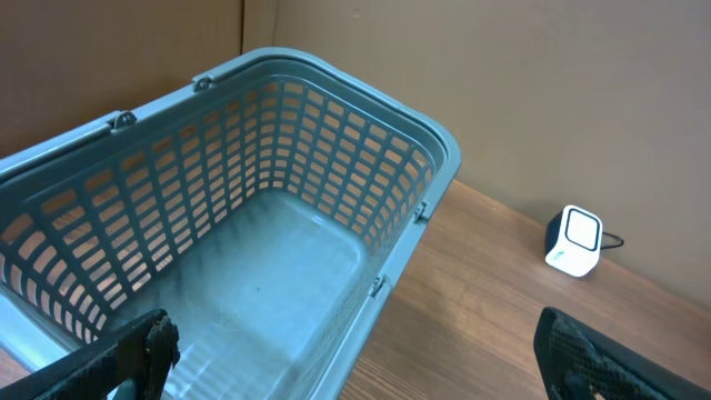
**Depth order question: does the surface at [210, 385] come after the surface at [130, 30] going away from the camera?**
no

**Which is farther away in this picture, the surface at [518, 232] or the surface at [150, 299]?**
surface at [518, 232]

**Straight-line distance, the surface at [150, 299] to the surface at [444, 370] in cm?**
43.3

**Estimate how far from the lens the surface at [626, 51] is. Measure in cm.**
60.2

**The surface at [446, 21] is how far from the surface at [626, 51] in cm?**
31.1

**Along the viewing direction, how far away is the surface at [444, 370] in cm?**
54.7

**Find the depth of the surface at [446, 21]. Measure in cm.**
68.9

